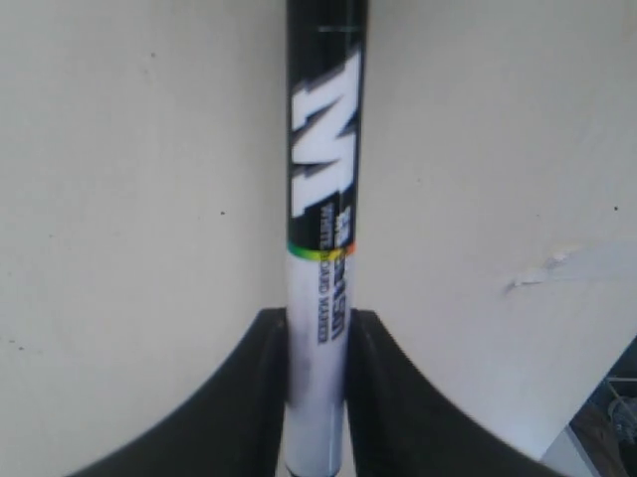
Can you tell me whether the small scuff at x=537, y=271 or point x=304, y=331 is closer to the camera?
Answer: Point x=304, y=331 is closest.
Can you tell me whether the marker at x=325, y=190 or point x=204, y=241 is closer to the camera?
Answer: The marker at x=325, y=190 is closest.
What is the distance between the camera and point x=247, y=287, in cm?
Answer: About 18.0 cm.
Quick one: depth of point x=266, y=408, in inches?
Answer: It's 3.1 in away.
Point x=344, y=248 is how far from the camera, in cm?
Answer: I'd say 9.9 cm.
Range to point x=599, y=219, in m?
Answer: About 0.182 m.
